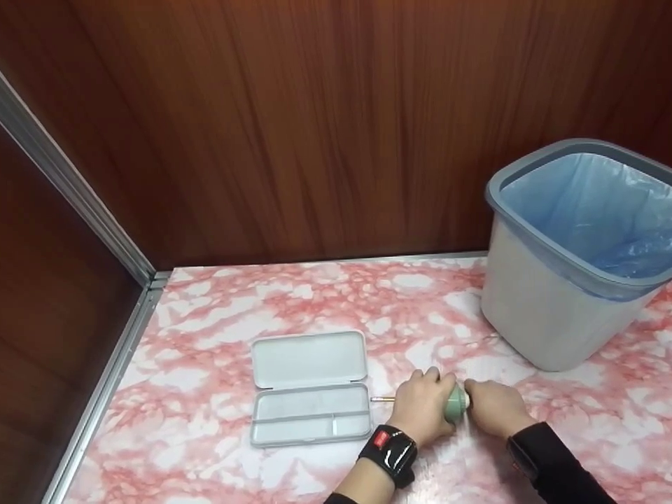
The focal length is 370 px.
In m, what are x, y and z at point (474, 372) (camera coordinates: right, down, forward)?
(0.248, 0.214, 0.641)

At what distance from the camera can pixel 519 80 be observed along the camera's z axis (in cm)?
57.2

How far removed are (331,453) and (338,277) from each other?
0.359m

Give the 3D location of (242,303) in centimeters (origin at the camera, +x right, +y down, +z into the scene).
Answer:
(-20.3, 11.3, 81.8)

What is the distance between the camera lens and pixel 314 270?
851mm

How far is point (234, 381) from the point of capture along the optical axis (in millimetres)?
695

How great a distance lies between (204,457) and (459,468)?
1.339 feet

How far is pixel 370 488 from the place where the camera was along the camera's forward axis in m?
0.432

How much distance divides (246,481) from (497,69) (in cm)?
75.0

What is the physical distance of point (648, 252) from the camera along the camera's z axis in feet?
1.611

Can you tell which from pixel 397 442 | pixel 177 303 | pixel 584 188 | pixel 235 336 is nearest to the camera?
pixel 397 442

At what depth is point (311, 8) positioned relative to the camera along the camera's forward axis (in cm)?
52.2

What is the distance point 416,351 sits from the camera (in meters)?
0.685

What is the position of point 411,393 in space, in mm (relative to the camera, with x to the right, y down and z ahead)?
(110, 207, 529)

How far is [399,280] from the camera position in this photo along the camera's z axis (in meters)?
0.803

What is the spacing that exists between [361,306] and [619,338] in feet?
1.592

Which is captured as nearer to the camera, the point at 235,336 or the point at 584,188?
the point at 584,188

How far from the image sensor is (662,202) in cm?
50.2

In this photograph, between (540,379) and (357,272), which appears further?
(357,272)

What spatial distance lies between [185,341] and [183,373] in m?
0.069

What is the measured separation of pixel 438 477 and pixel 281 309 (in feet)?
1.399

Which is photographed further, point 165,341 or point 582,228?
point 165,341

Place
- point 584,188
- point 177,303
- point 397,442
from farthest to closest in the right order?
point 177,303
point 584,188
point 397,442
